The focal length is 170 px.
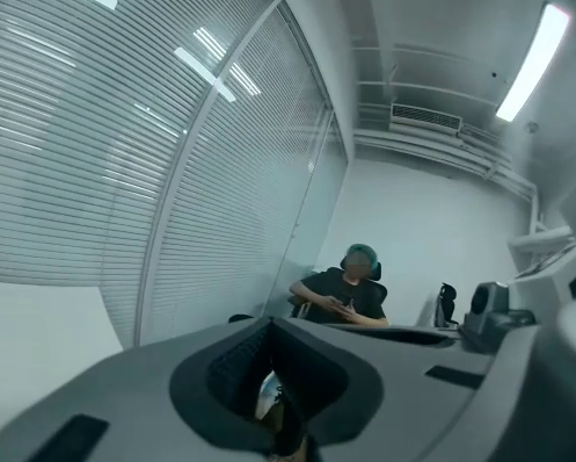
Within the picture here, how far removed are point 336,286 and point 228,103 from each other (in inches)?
48.50

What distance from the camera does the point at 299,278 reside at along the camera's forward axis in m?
2.043

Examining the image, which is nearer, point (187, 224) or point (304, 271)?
point (187, 224)

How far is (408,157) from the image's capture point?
225.7 centimetres

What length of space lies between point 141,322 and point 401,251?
265.0cm

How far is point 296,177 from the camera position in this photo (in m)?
1.246

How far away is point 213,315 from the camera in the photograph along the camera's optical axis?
91.4cm

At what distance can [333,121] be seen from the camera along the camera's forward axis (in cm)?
153.9

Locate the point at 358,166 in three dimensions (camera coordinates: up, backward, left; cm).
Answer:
(96.7, -248.6, -107.5)

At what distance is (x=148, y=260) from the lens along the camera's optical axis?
0.500 metres

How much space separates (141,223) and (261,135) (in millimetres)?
679

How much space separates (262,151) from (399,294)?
235.3 cm

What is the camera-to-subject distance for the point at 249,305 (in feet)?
4.056

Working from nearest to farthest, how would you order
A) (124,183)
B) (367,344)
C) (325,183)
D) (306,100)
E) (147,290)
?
(367,344) → (124,183) → (147,290) → (306,100) → (325,183)

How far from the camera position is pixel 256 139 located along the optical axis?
2.635 ft

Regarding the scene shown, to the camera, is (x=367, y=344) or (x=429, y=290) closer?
(x=367, y=344)

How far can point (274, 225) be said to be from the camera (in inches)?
46.75

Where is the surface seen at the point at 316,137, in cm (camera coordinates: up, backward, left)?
(76.9, -134.4, -24.8)

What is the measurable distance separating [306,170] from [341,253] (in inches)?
56.41

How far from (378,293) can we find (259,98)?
140.4 cm

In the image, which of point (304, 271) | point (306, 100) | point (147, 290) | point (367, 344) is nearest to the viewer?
point (367, 344)

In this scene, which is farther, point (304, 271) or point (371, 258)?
point (304, 271)

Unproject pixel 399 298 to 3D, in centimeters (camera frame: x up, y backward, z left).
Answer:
(-88.3, -204.1, -148.1)
